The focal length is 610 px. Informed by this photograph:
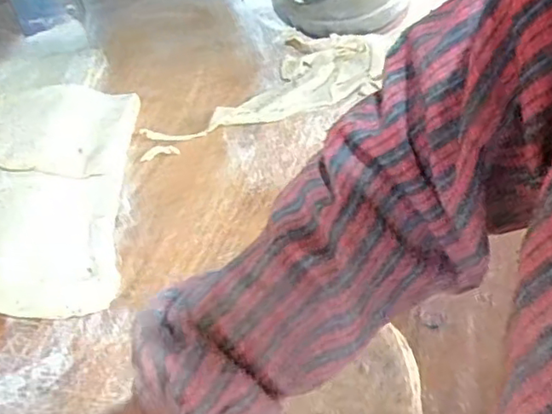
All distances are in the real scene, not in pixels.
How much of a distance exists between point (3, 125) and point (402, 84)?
0.484 meters

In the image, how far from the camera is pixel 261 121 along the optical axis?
0.693m

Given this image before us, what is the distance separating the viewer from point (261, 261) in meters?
0.344

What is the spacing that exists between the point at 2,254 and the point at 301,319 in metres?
0.331

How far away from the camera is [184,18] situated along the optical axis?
871mm

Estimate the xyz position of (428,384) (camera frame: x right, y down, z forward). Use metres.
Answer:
(0.112, 0.131, 0.446)

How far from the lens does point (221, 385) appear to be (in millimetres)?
323

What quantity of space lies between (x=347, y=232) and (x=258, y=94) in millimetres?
436

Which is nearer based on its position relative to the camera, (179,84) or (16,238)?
(16,238)

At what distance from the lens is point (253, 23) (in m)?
0.870

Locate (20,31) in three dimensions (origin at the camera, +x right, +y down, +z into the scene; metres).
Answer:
(-0.380, -0.260, 0.907)

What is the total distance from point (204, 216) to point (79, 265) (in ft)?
0.405

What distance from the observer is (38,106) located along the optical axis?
2.205 ft

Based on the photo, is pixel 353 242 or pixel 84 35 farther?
pixel 84 35

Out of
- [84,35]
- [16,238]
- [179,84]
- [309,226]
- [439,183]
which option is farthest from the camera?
[84,35]

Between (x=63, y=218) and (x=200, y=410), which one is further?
(x=63, y=218)

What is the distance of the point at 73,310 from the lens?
520mm

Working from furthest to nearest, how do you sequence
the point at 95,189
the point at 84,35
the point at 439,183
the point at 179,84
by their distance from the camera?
the point at 84,35 → the point at 179,84 → the point at 95,189 → the point at 439,183

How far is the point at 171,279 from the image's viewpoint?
543 mm

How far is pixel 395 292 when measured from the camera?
1.140 feet

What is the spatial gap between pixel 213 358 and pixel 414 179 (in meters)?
0.144

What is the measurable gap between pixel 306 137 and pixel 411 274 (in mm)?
343

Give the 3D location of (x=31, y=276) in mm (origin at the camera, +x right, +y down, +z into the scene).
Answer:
(-216, 61, 541)
